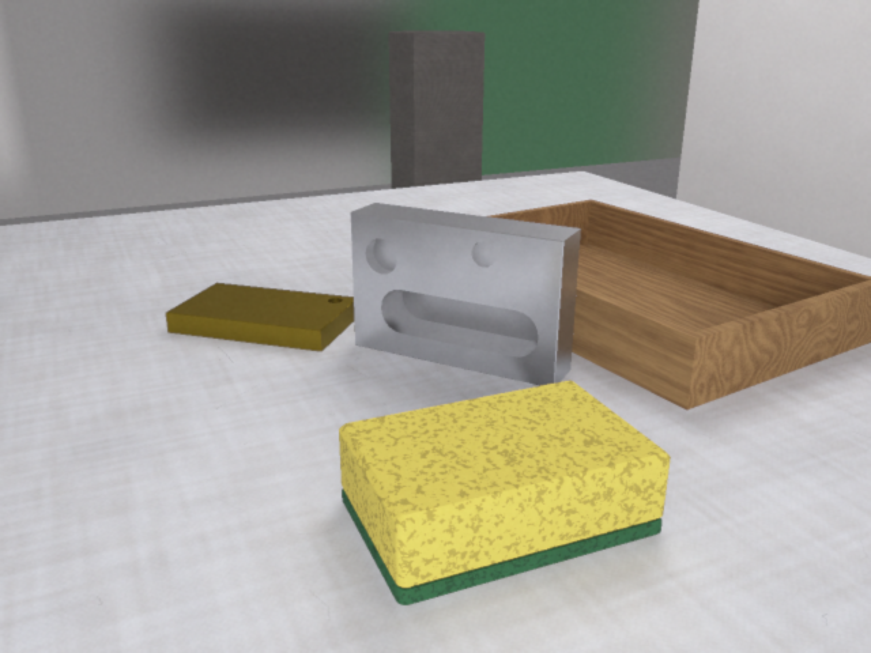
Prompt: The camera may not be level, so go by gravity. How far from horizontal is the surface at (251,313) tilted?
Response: 0°

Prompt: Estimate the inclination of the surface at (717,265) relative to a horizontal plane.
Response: 90°

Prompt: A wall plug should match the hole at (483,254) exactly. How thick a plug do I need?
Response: 13 mm

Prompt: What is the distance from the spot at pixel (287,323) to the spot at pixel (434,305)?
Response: 81 mm

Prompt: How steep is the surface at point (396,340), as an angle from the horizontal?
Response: 89°

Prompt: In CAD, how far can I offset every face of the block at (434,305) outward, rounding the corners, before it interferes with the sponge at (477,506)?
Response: 57 mm

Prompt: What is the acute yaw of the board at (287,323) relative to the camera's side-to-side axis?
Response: 16°

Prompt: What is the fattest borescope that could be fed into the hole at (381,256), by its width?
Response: 19 mm

